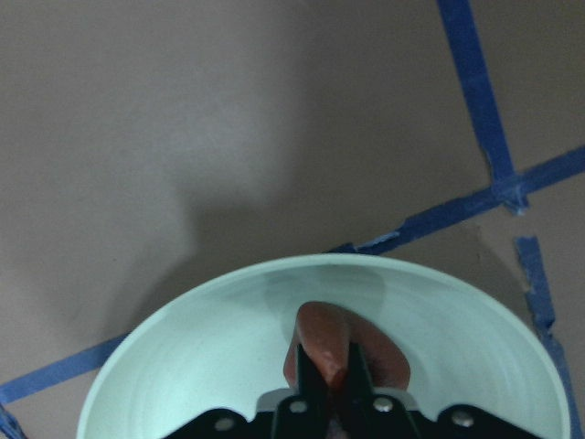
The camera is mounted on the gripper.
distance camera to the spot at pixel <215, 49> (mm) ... 143
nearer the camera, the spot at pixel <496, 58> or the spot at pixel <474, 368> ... spot at pixel <496, 58>
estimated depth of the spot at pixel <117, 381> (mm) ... 161
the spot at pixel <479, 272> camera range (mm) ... 174
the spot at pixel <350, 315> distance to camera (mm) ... 164
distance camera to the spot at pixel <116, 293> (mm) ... 173
